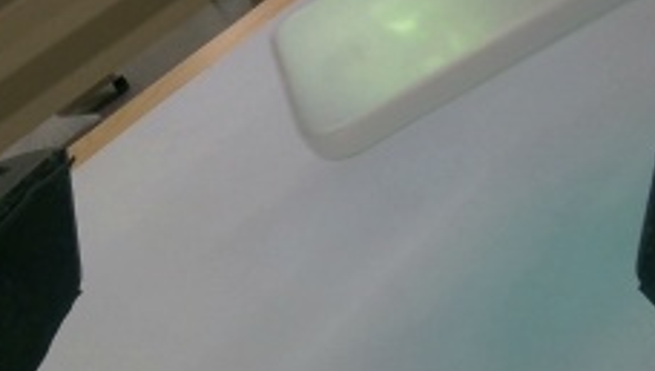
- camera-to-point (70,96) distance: 1413 mm
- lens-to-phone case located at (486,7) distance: 149 mm
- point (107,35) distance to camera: 1410 mm
